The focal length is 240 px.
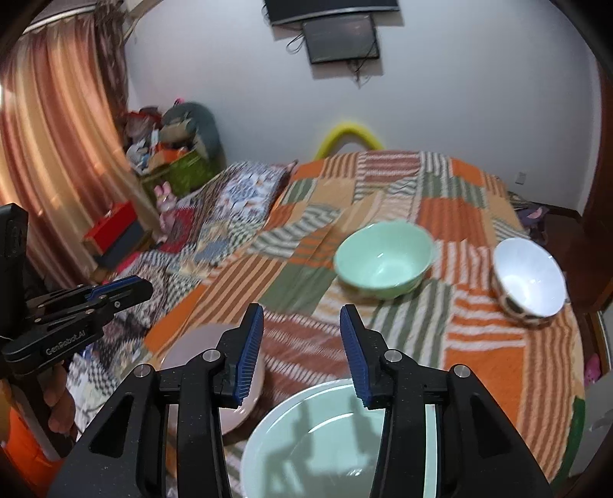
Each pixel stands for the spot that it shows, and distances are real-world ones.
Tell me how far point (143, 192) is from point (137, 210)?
134 millimetres

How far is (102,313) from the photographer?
113 mm

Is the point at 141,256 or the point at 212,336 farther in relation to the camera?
the point at 141,256

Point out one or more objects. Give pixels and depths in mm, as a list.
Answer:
- light green plate (307, 441): 183 mm
- mint green bowl (385, 264): 359 mm
- bedspread (479, 215): 422 mm

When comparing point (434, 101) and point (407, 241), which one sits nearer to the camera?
point (407, 241)

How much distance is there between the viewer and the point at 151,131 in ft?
4.437

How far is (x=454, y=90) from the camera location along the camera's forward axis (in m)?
0.895

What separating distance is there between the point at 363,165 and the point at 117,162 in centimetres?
160.7

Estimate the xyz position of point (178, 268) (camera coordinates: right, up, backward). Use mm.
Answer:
(-365, -42, -645)

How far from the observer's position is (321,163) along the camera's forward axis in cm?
77.0

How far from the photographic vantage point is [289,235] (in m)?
0.523

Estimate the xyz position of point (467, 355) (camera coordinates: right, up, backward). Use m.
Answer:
(0.198, -0.120, -0.210)

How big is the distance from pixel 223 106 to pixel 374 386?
68.73 inches

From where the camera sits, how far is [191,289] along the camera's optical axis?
23.33 inches

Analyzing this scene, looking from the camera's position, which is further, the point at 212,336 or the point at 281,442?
the point at 212,336

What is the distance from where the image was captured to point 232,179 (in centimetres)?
82.2

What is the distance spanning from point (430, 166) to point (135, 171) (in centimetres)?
176.2

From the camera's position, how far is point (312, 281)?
379mm
